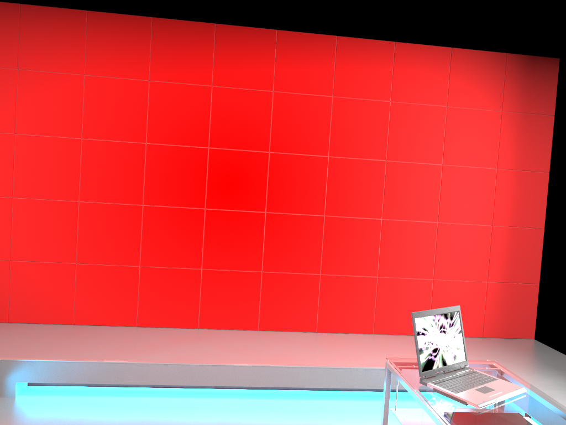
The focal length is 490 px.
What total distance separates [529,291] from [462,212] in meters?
0.96

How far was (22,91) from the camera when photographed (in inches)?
151

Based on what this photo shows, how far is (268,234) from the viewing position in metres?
4.10

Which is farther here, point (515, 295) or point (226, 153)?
point (515, 295)

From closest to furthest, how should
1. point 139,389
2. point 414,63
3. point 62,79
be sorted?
point 139,389, point 62,79, point 414,63

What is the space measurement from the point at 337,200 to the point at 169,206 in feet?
4.58

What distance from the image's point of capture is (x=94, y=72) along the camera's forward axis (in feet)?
12.7

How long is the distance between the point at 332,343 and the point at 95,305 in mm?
1938

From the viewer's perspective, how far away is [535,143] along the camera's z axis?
432 centimetres

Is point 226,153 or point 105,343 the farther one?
point 226,153

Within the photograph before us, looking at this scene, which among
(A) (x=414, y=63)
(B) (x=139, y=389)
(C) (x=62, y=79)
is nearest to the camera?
(B) (x=139, y=389)

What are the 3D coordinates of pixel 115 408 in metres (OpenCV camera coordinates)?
(-1.07, 1.24, 3.11)

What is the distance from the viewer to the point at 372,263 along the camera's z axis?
4212 mm

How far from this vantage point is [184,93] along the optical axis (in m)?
3.96

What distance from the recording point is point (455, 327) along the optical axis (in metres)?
2.21

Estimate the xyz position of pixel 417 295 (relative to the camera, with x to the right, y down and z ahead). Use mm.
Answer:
(1168, 725, 4272)

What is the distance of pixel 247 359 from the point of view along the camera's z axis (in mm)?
3422

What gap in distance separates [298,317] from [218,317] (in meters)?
0.68

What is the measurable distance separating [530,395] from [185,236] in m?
2.78

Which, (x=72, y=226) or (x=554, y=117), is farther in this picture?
(x=554, y=117)

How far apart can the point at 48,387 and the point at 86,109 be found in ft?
6.83

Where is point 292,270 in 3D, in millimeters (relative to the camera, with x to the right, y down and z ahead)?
(82, 492, 4138)

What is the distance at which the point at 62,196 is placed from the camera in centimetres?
390
